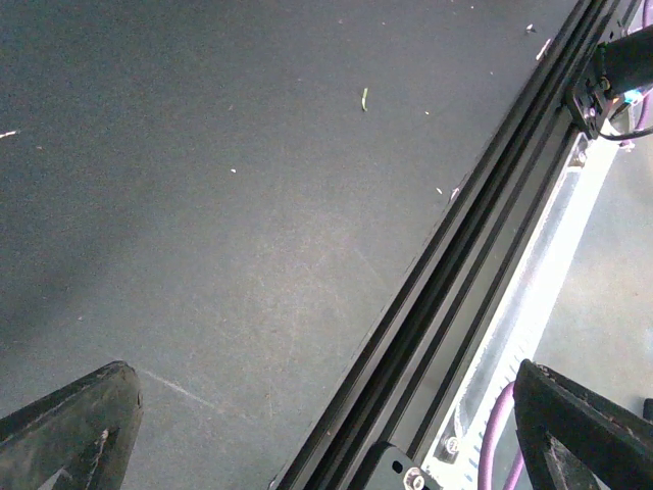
Input: Is the surface at column 2, row 266 at less than 26cm from the camera? Format: JSON
Output: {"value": true}
Input: camera to the surface at column 295, row 131 distance pls
Use centimetres. Format: JSON
Output: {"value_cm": 24.9}
Input: How far does the surface at column 151, row 53 sit from the surface at column 245, row 300? Use centimetres. Format: JSON
Output: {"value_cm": 13.9}
Input: How far into the scene is the surface at column 245, row 300, counting from the camera? Use centimetres. Format: JSON
Output: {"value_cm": 22.4}
